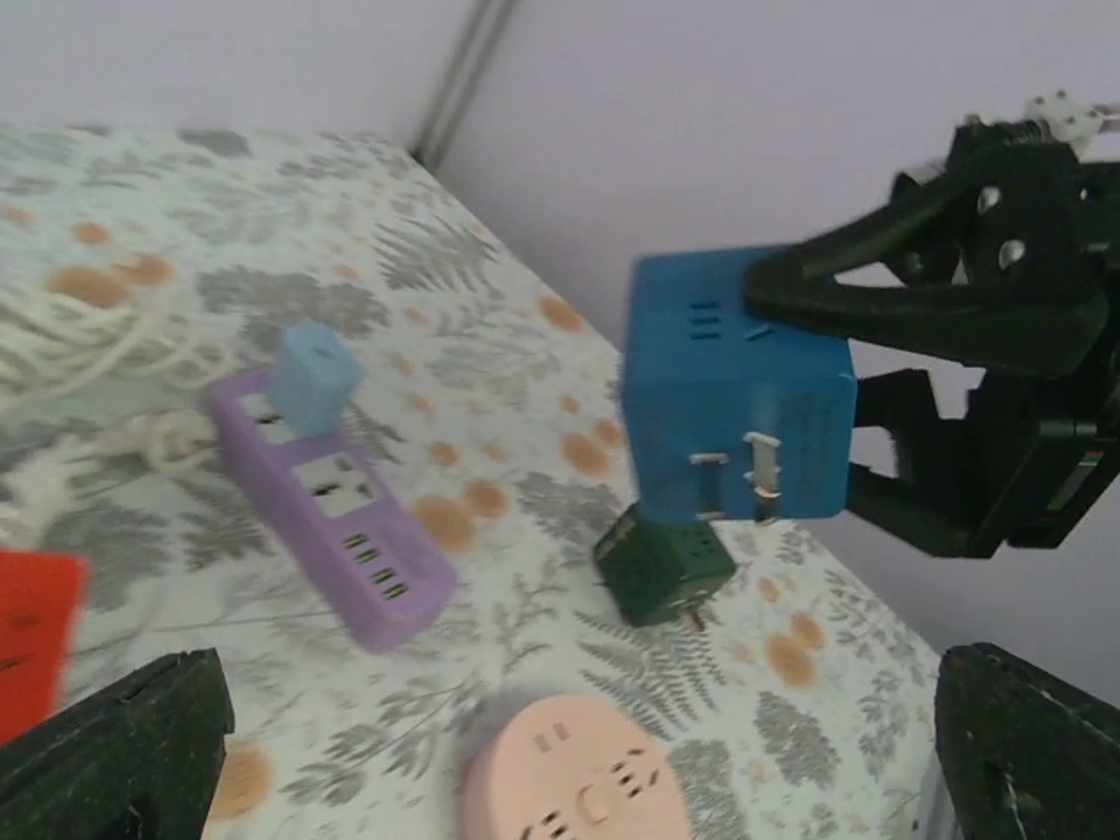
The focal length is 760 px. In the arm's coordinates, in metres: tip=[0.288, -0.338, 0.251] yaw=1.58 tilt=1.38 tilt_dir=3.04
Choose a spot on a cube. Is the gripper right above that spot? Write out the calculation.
Cube: pixel (314, 371)
Spot straight below the gripper: below the image
Offset right in the image ≈ -0.050 m
Offset up in the image ≈ 0.245 m
Image right, in the arm's axes = (cos(yaw), sin(yaw)) = (cos(1.58), sin(1.58)) = (-0.009, 1.000)
Image up, in the arm's axes = (-sin(yaw), cos(yaw)) = (-1.000, -0.009)
Move = offset right × image right + offset up × image up = -0.050 × (-0.009, 1.000) + 0.245 × (-1.000, -0.009) = (-0.245, -0.052) m
Goal = tip + move = (0.288, -0.338) + (-0.245, -0.052) = (0.043, -0.390) m
Length of the move = √((-0.245)² + (-0.052)²) = 0.250 m
Lined up (within 0.02 m)? 0.250 ≥ 0.02, so no
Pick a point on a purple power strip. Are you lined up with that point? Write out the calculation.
Purple power strip: pixel (370, 559)
Spot straight below the gripper: below the image
Offset right in the image ≈ 0.007 m
Offset up in the image ≈ 0.186 m
Image right, in the arm's axes = (cos(yaw), sin(yaw)) = (cos(1.58), sin(1.58)) = (-0.009, 1.000)
Image up, in the arm's axes = (-sin(yaw), cos(yaw)) = (-1.000, -0.009)
Move = offset right × image right + offset up × image up = 0.007 × (-0.009, 1.000) + 0.186 × (-1.000, -0.009) = (-0.186, 0.005) m
Goal = tip + move = (0.288, -0.338) + (-0.186, 0.005) = (0.102, -0.333) m
Length of the move = √((-0.186)² + 0.005²) = 0.186 m
Lined up (within 0.02 m)? 0.186 ≥ 0.02, so no
